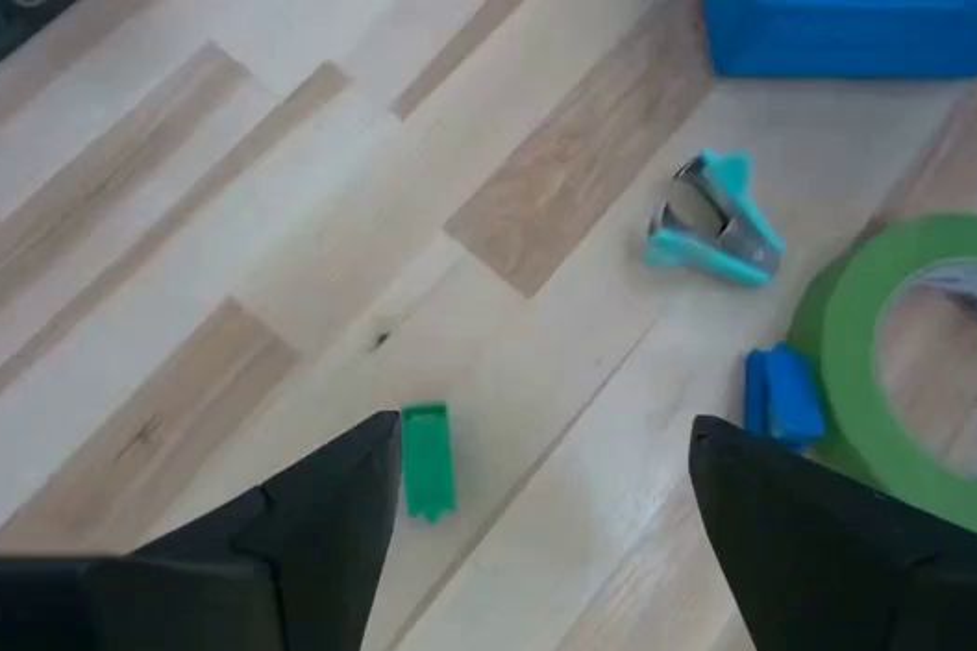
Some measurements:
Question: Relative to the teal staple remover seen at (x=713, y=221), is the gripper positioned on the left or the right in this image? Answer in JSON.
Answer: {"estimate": "left"}

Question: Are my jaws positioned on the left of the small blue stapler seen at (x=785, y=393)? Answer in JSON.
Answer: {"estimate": true}

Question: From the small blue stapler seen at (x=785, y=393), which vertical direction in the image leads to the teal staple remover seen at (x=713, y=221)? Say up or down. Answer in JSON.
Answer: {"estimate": "up"}

